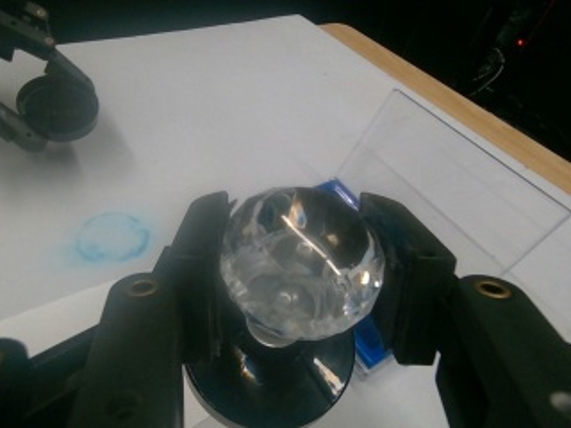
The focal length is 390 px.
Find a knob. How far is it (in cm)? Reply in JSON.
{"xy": [300, 255], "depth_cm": 8.3}
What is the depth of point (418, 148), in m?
0.273
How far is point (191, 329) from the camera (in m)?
0.077
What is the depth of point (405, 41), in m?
1.395
